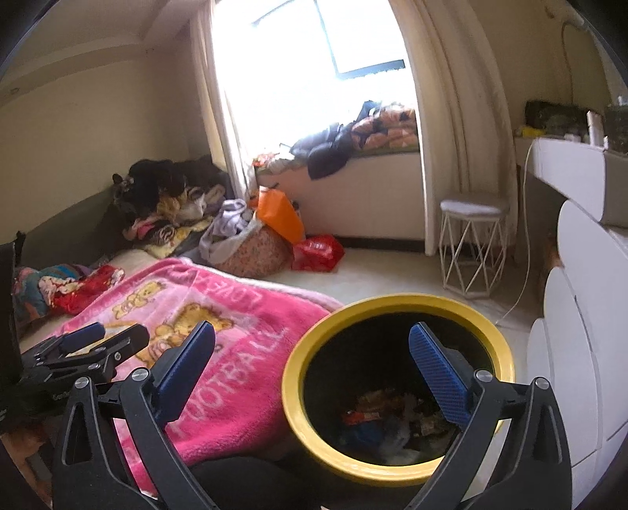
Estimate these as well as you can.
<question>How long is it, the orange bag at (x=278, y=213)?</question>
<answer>1.4 feet</answer>
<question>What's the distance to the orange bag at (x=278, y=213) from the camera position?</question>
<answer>5.3 feet</answer>
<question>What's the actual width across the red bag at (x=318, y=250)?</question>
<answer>1.2 feet</answer>
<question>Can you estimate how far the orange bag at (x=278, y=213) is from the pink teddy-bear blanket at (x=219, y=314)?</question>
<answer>4.0 feet</answer>
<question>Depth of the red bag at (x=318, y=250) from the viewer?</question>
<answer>5.2 feet</answer>
